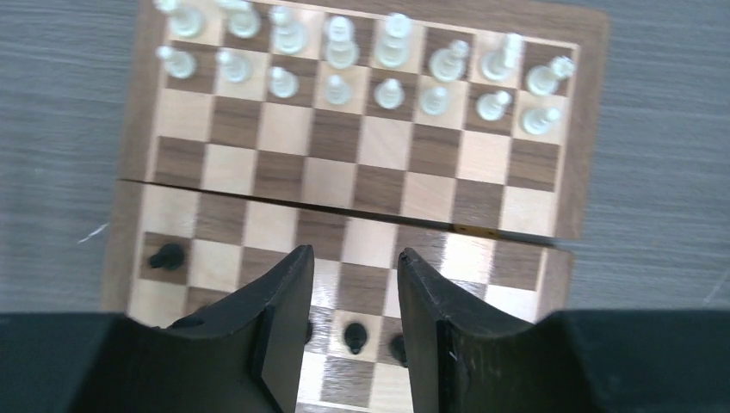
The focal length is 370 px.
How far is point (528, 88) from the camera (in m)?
0.224
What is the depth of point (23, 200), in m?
0.252
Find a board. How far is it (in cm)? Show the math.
Location: (452, 168)
Edge pixels: (135, 72), (595, 126)
Size in pixels = √((595 - 135)² + (126 - 72)²) = 463 px
Actual size ≈ 28.3 cm
Depth = focal length × actual size / size in pixels = 370 × 28.3 / 463 = 22.6 cm
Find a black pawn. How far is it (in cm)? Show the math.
Location: (355, 333)
Edge pixels: (355, 323), (355, 354)
Size in pixels = 354 - 323 = 31 px
Actual size ≈ 1.8 cm
Depth = focal length × actual size / size in pixels = 370 × 1.8 / 31 = 21.5 cm
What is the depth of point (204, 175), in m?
0.226
